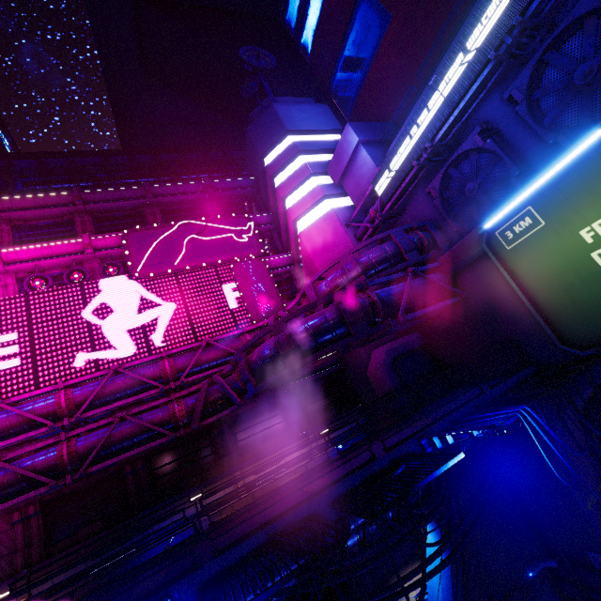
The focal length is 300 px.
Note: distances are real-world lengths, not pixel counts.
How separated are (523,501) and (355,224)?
59.2ft

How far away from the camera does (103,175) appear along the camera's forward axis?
107 ft

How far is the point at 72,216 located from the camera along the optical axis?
2339 cm

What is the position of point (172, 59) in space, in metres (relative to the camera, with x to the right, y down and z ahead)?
(-17.61, -33.09, 41.28)

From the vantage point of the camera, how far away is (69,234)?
23.0 metres

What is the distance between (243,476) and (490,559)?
42.9 feet

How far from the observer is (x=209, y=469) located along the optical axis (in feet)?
60.8

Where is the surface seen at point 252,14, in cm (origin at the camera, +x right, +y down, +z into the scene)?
(-706, -4172, 4384)

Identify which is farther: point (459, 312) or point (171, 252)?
point (171, 252)

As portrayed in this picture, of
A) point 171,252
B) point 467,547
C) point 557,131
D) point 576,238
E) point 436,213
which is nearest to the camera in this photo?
point 576,238

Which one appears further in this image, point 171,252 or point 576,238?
point 171,252

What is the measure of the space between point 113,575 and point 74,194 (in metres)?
24.7

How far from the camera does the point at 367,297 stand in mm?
12719

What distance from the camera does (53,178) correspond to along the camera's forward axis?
30.7 metres

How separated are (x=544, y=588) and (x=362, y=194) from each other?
22.9 metres

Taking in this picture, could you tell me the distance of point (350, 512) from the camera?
22.5 ft

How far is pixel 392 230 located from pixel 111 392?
17.4 metres

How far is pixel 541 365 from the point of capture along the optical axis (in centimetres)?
1225

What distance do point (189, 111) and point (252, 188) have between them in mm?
34885

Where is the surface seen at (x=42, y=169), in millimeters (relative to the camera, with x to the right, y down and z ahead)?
(-25413, -12915, 29625)

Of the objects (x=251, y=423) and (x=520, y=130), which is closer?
(x=520, y=130)

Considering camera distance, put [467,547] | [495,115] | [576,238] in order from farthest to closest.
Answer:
[495,115], [467,547], [576,238]

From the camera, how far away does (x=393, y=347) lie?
53.9 ft
